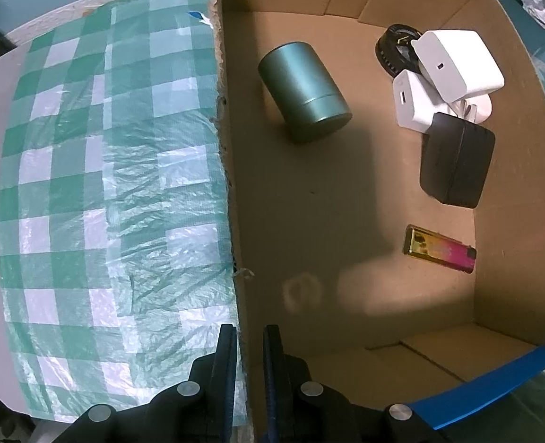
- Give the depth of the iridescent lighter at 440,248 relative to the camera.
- Around 20.9 cm
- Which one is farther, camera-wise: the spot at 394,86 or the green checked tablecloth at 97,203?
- The spot at 394,86
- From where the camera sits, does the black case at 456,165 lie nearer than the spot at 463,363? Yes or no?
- No
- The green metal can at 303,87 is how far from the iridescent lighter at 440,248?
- Around 16.2 cm
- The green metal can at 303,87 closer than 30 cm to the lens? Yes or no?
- Yes
